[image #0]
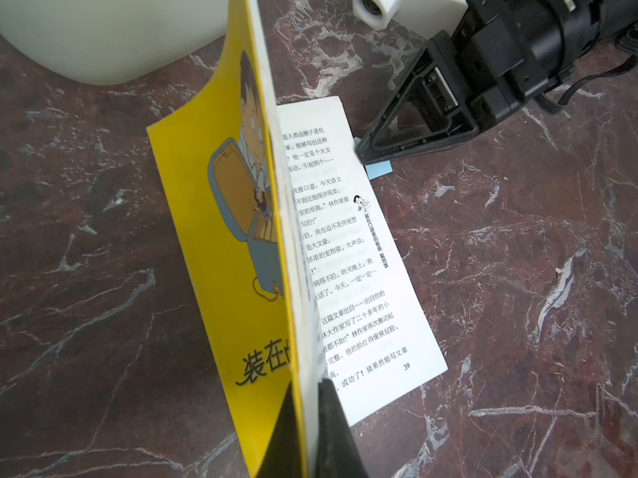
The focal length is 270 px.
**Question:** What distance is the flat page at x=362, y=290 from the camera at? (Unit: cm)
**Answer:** 20.2 cm

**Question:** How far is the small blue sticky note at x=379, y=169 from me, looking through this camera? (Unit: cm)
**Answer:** 23.2 cm

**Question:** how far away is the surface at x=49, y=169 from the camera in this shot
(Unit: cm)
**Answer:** 15.5 cm

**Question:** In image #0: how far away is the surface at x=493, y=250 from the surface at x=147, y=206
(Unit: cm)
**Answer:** 29.0 cm

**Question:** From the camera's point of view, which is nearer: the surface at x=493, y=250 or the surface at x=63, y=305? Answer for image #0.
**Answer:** the surface at x=63, y=305

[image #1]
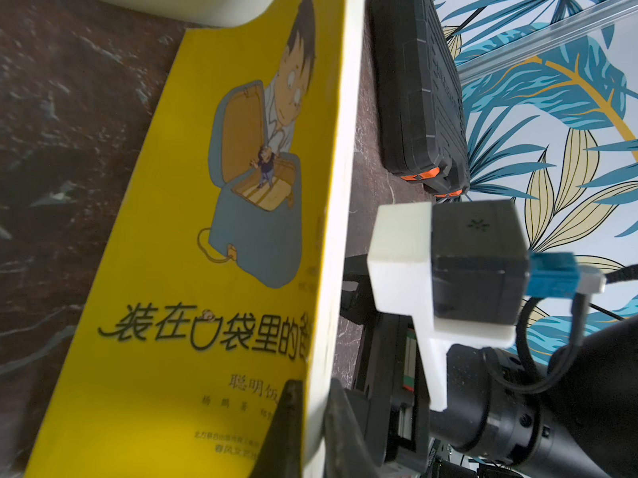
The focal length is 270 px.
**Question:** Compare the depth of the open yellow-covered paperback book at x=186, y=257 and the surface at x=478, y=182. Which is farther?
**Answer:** the surface at x=478, y=182

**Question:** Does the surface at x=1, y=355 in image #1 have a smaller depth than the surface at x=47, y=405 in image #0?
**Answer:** yes

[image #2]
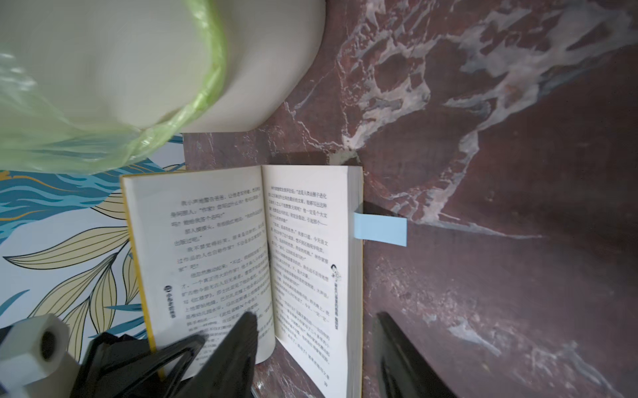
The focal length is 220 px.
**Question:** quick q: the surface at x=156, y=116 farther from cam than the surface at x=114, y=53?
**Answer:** yes

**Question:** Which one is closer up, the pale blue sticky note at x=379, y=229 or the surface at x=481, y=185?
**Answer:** the surface at x=481, y=185

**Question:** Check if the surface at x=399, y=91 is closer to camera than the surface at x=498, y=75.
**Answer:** no

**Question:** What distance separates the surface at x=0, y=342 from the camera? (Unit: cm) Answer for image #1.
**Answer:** 9.5 cm

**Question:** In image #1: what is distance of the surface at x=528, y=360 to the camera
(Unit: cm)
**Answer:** 15.1 cm

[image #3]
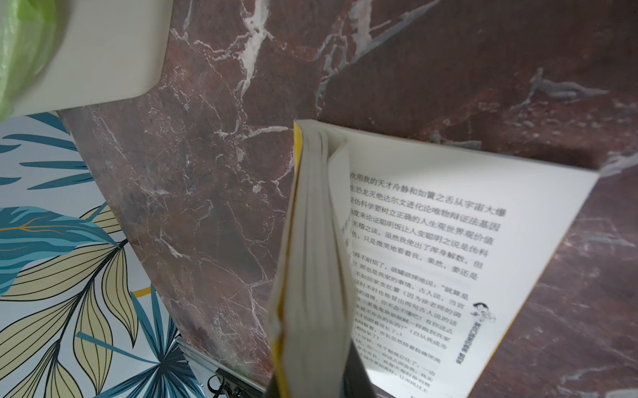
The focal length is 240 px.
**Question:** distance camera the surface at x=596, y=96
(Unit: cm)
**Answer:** 9.3 cm

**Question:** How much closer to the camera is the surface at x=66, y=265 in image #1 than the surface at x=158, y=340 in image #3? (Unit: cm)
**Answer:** 50.7 cm

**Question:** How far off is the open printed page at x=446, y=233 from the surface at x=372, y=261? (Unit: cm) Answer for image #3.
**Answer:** 5.0 cm

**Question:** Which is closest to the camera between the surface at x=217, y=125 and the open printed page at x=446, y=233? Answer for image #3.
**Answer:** the open printed page at x=446, y=233

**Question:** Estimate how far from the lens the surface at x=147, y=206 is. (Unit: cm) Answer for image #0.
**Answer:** 16.9 cm

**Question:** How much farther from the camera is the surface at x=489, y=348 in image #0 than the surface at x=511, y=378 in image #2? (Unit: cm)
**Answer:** 11.3 cm

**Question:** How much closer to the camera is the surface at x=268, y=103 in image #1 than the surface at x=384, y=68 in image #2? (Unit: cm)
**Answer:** 2.1 cm

